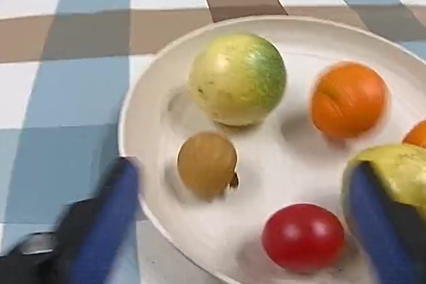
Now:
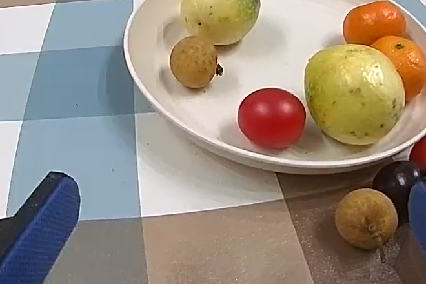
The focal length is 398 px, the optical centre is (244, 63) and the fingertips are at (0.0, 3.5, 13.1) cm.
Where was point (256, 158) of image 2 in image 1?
out of view
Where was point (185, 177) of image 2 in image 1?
out of view
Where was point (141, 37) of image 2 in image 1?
[141, 118]
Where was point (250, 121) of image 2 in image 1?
[277, 244]
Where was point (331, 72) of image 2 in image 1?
[378, 181]
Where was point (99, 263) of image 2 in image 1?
out of view
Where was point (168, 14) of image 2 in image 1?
[173, 83]
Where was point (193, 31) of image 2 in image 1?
[204, 111]
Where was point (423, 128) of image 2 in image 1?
out of view
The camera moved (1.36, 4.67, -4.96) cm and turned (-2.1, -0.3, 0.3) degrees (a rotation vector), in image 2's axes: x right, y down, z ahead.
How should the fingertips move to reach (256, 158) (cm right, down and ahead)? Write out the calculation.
Same point in image 1: out of view, so can't triangulate
Depth by eye ≈ 19.7 cm
Right of the camera = (x - centre x) · depth / focal length = (256 - 244) · 19.7 / 398 = 0.6 cm
Down from the camera = (y - centre y) · depth / focal length = (158 - 63) · 19.7 / 398 = 4.7 cm
From the fingertips = (right, down, depth) - fingertips = (0.6, 4.7, 19.7) - (0.0, 3.5, 13.1) = (0.6, 1.2, 6.6) cm
Between the fingers? no
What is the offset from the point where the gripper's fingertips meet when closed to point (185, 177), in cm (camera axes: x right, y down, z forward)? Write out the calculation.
Same point in image 1: out of view, so can't triangulate
Depth by eye ≈ 22.1 cm
Right of the camera ≈ -3.4 cm
Down from the camera ≈ 6.6 cm
From the fingertips = (right, down, depth) - fingertips = (-3.4, 6.6, 22.1) - (0.0, 3.5, 13.1) = (-3.4, 3.1, 9.0) cm
Between the fingers? no
